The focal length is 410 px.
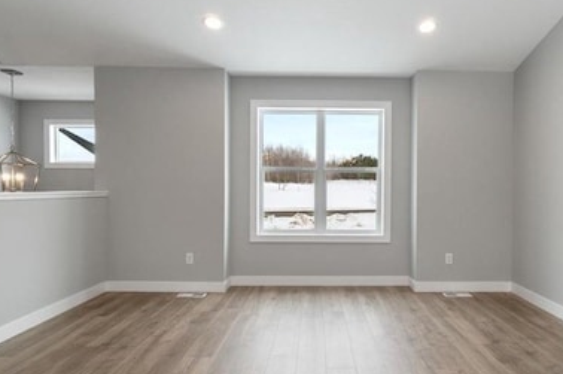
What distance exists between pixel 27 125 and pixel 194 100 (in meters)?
3.48

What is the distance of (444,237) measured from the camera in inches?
173

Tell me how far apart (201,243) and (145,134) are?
4.40 feet

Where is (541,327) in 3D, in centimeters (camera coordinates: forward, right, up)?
(315, 216, -116)

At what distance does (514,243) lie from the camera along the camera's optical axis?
4301 millimetres

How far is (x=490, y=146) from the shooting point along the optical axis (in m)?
4.39

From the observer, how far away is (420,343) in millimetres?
2879

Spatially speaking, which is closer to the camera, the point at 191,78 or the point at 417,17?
the point at 417,17

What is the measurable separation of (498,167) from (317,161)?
2.07m

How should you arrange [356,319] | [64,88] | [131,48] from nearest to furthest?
[356,319] → [131,48] → [64,88]

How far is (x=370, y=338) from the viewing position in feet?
9.86

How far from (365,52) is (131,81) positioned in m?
2.55

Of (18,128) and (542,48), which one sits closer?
(542,48)

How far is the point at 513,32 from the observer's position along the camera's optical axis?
3.72m

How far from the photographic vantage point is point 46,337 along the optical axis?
3284 millimetres

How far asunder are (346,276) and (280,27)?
278 cm

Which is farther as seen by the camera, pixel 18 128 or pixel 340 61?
pixel 18 128

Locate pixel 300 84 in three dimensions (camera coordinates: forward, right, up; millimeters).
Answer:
(4880, 245, 1205)

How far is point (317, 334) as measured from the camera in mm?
3136

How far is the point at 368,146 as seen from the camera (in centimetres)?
493

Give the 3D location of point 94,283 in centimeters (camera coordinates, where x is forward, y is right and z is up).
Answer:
(453, -193, -102)

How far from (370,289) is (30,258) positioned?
324cm

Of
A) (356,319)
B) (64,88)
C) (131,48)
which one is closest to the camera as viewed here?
(356,319)
